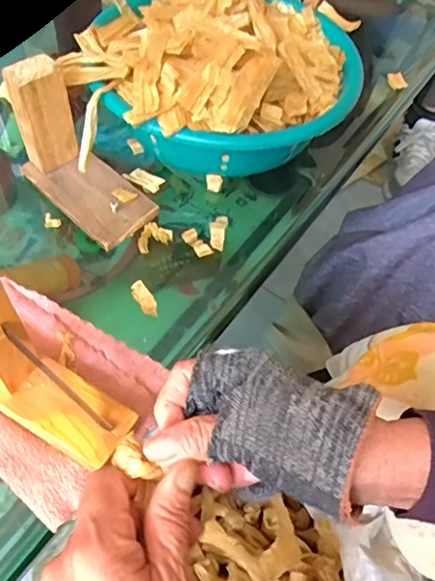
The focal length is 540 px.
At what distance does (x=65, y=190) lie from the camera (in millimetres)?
508

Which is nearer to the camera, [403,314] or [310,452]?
[310,452]

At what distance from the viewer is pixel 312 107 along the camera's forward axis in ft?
1.728

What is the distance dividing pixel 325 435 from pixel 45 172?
0.382 meters

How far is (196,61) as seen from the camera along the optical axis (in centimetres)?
48.1

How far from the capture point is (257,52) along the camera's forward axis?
1.606ft

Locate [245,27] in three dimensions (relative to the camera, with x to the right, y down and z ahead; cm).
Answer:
(2.6, -24.3, 50.9)

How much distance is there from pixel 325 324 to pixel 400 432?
0.523 m

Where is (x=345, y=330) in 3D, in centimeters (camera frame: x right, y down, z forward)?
(18.5, 5.8, 78.1)

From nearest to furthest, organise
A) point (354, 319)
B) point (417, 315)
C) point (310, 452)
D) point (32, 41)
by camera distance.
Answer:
1. point (310, 452)
2. point (417, 315)
3. point (354, 319)
4. point (32, 41)

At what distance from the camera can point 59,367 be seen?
1.256ft

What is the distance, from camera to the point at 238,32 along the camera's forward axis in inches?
19.64

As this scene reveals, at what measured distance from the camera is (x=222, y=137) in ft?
1.503

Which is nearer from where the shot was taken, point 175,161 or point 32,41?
point 175,161

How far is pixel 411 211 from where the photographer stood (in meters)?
0.761

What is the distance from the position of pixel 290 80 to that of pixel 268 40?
0.045 meters

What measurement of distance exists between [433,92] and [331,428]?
3.551 feet

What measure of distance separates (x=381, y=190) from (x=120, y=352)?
3.221ft

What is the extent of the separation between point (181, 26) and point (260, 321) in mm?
574

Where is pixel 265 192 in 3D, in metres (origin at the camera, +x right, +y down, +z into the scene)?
(0.086, -0.175, 0.978)

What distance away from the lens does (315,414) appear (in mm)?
258

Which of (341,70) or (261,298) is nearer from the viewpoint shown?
(341,70)

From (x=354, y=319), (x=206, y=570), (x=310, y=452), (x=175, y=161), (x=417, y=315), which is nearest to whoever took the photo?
(x=310, y=452)
